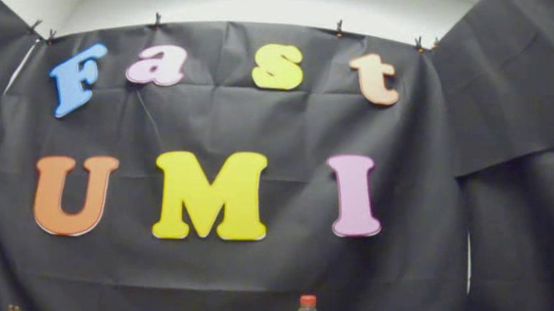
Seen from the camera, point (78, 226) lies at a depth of 854 mm.
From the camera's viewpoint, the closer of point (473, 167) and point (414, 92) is point (473, 167).
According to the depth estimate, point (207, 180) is 992 mm from the camera.
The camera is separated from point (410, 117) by 1145 mm.
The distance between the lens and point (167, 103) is 1082 mm.
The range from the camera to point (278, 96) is 1153 mm.
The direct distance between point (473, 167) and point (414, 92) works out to 429 mm.
